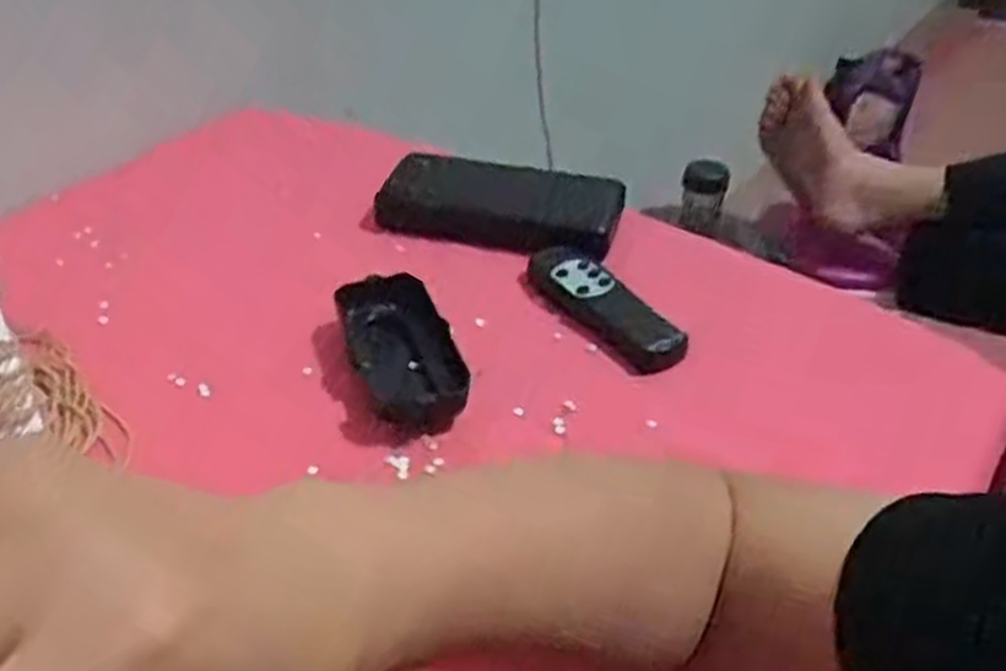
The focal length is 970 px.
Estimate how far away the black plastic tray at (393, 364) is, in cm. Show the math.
Edge pixels: (368, 276), (438, 433)
True size across the view ≈ 9.2 cm
Apparent size = √((438 - 368)² + (433 - 276)²) = 172 px
Distance from the camera = focal length × true size / apparent size = 970 × 9.2 / 172 = 51.9 cm
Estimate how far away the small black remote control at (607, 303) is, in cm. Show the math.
Edge pixels: (536, 252), (676, 365)
True size across the view ≈ 10.3 cm
Apparent size = √((676 - 536)² + (365 - 252)²) = 180 px
Distance from the camera = focal length × true size / apparent size = 970 × 10.3 / 180 = 55.5 cm
